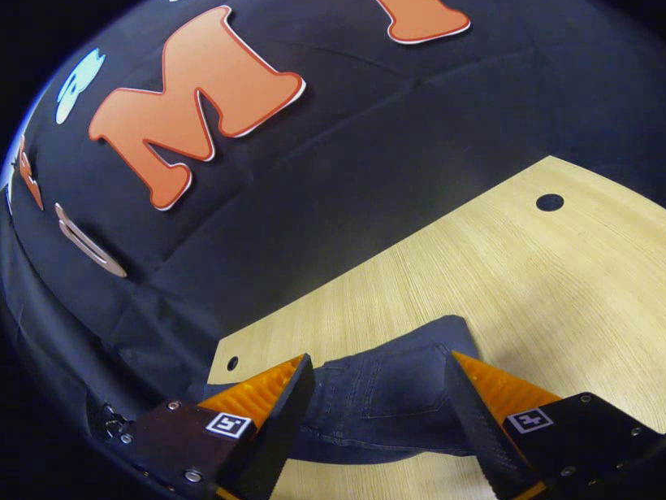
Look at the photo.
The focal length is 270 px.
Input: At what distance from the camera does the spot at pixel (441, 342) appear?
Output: Around 27.5 cm
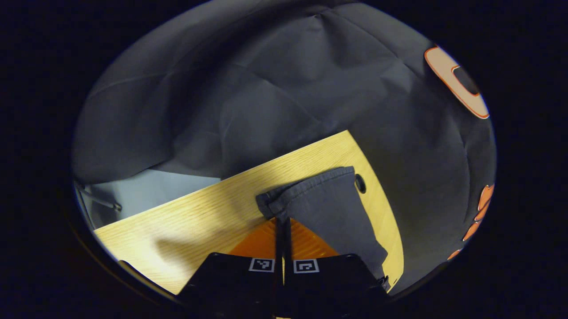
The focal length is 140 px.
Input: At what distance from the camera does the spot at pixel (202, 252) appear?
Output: Around 9.0 cm
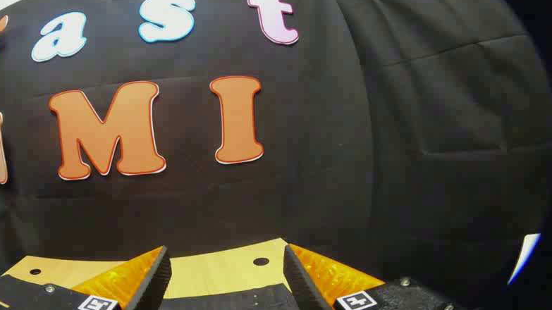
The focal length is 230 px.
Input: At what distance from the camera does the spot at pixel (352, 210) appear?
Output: Around 82.7 cm
